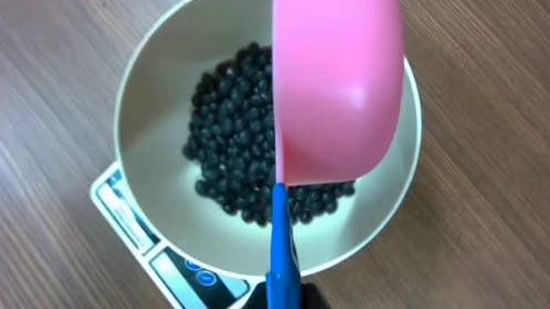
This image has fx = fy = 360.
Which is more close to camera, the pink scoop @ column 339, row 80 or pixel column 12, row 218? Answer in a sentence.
I'd say the pink scoop @ column 339, row 80.
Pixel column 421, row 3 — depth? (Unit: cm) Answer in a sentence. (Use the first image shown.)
Pixel column 421, row 3 sits about 29 cm away.
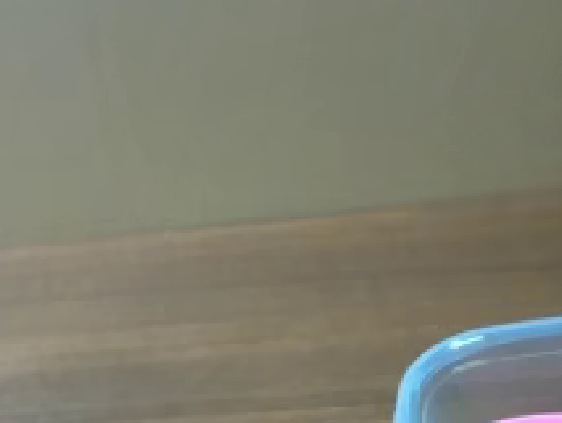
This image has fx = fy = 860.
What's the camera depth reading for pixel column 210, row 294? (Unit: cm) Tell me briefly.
About 56 cm.
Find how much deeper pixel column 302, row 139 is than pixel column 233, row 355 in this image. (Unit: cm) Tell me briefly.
Just about 14 cm.
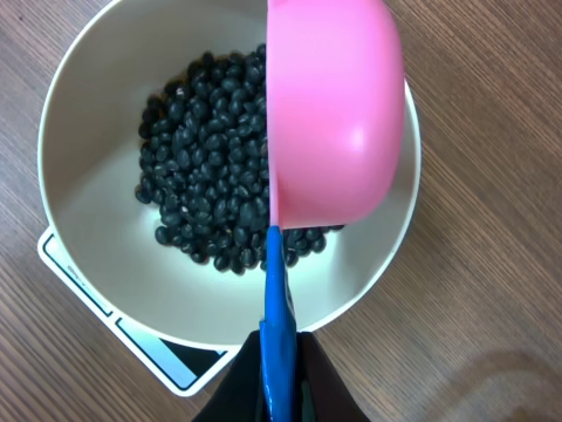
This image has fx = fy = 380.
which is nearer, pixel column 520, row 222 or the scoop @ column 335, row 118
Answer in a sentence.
The scoop @ column 335, row 118 is nearer.
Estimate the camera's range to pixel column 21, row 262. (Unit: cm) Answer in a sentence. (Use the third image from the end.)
Its depth is about 32 cm.
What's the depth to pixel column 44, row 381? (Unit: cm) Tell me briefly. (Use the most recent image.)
Close to 29 cm.
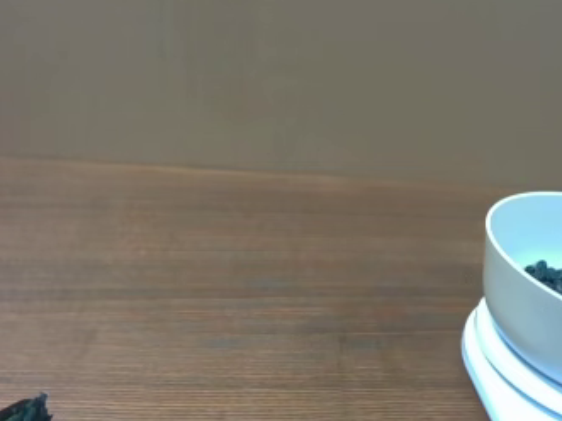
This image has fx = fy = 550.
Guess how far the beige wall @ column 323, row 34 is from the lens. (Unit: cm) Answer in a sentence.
The depth is 57 cm.
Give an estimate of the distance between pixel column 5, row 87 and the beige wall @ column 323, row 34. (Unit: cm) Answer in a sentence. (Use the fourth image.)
The distance is about 32 cm.
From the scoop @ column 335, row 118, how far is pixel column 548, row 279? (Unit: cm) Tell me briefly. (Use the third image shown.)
Straight line: 24 cm.
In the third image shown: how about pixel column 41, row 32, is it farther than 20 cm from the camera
yes
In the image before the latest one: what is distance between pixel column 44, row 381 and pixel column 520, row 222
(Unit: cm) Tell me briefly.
36 cm
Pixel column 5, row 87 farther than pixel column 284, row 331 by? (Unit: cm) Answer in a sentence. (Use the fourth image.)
Pixel column 5, row 87 is 20 cm farther back.
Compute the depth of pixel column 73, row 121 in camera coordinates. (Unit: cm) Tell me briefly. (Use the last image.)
Roughly 60 cm from the viewpoint.
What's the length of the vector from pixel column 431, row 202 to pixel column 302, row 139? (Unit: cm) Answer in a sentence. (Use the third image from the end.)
That's roughly 11 cm.
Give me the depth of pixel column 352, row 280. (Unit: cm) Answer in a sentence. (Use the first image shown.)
It's roughly 28 cm from the lens.
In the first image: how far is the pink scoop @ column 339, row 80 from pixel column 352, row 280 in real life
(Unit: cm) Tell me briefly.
22 cm or so.
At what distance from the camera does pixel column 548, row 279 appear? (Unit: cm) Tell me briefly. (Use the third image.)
Around 25 cm.
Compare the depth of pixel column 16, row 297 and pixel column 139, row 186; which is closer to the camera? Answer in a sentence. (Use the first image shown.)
Pixel column 139, row 186 is nearer the lens.
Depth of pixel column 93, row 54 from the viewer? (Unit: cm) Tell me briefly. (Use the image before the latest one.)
17 cm, roughly.
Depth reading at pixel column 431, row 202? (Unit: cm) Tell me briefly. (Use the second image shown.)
About 63 cm from the camera.
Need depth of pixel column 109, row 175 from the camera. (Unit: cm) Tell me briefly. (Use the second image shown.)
Depth: 66 cm.
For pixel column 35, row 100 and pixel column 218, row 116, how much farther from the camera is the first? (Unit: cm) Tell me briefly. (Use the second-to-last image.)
Just about 7 cm.
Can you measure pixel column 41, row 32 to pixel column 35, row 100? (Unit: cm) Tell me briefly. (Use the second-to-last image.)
About 5 cm.
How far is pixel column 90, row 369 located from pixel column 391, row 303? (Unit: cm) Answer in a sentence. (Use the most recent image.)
My estimate is 22 cm.
